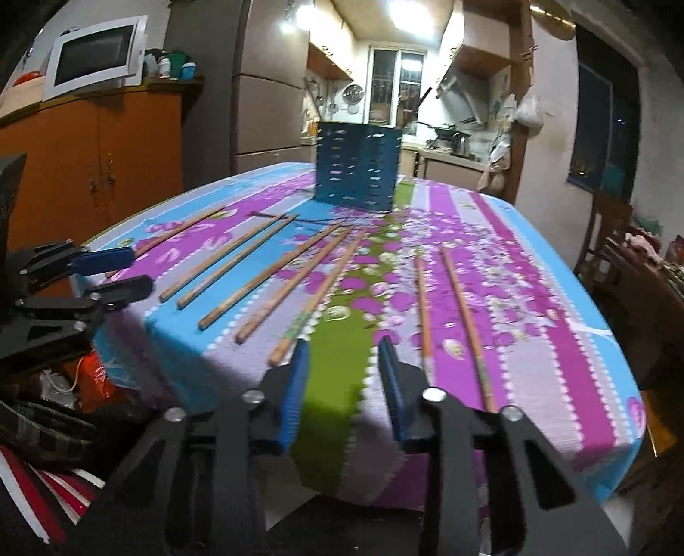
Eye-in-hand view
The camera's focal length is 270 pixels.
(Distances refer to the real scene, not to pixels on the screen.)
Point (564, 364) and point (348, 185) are 38.2 cm apart.
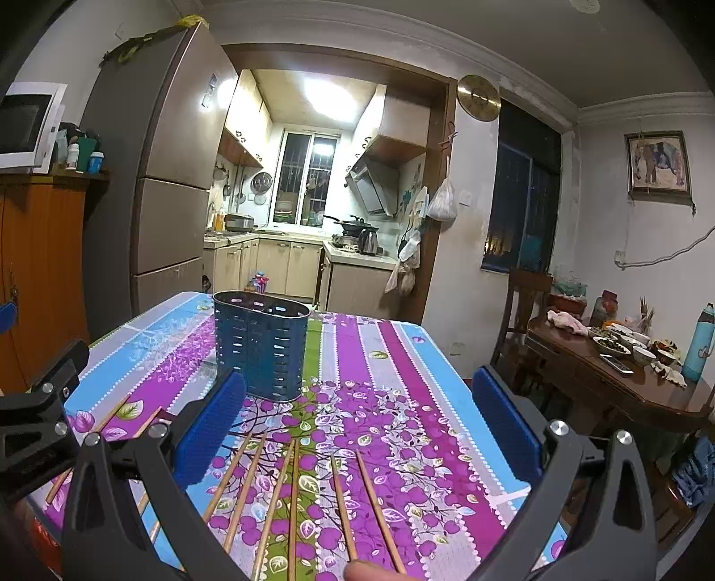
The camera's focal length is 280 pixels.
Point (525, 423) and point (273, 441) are 31.8 cm apart.
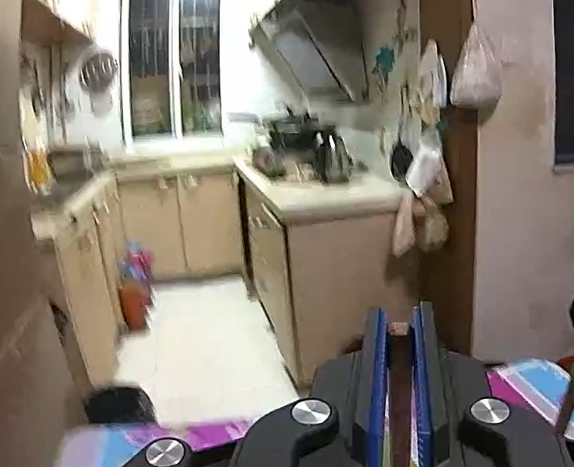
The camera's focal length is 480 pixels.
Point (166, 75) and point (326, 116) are 133.3 cm apart.
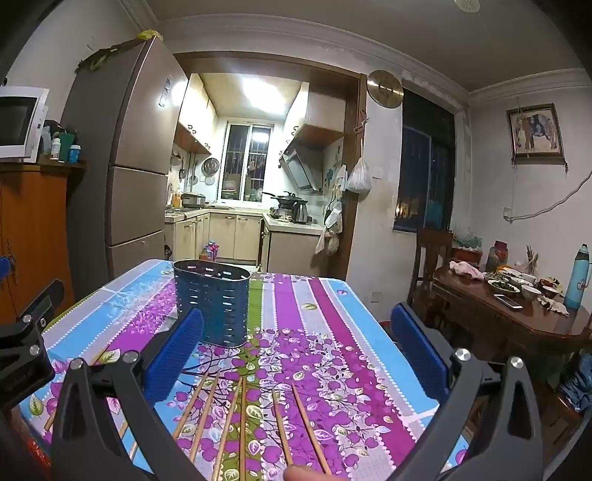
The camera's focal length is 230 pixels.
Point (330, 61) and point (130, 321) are 199.1 cm apart.
